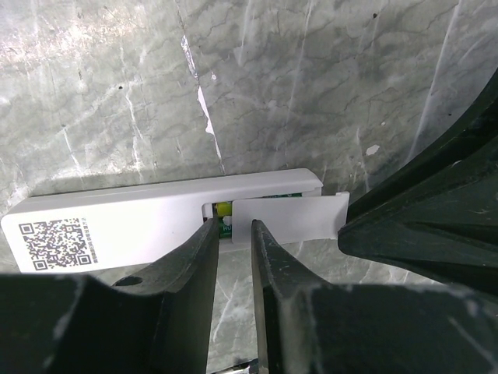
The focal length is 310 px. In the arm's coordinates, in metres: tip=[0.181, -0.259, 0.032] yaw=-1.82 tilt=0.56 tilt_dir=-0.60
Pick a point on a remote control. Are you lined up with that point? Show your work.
Remote control: at (140, 222)
Spot straight below the gripper: (235, 224)
Gap right in the picture ≈ -0.045 m
Gap up in the picture ≈ 0.004 m
Picture right, in the arm's axes = (cos(yaw), sin(yaw)) = (cos(-1.82), sin(-1.82)) = (-0.247, -0.969)
Picture up, in the arm's axes = (-sin(yaw), cos(yaw)) = (0.969, -0.247)
Move = gap right × picture right + gap up × picture up = -0.045 × (-0.247, -0.969) + 0.004 × (0.969, -0.247) = (0.015, 0.043) m
Goal = tip + move = (0.181, -0.259) + (0.015, 0.043) = (0.196, -0.216) m
Distance to move = √(0.015² + 0.043²) = 0.046 m
Lined up (within 0.02 m)? 0.046 ≥ 0.02, so no
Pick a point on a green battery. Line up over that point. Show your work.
Green battery: at (223, 209)
Spot straight below the gripper: (235, 224)
Gap right in the picture ≈ -0.006 m
Gap up in the picture ≈ 0.008 m
Picture right, in the arm's axes = (cos(yaw), sin(yaw)) = (cos(-1.82), sin(-1.82)) = (-0.247, -0.969)
Picture up, in the arm's axes = (-sin(yaw), cos(yaw)) = (0.969, -0.247)
Move = gap right × picture right + gap up × picture up = -0.006 × (-0.247, -0.969) + 0.008 × (0.969, -0.247) = (0.009, 0.004) m
Goal = tip + move = (0.181, -0.259) + (0.009, 0.004) = (0.190, -0.255) m
Distance to move = √(0.009² + 0.004²) = 0.010 m
Already lined up (within 0.02 m)? 0.010 < 0.02, so yes
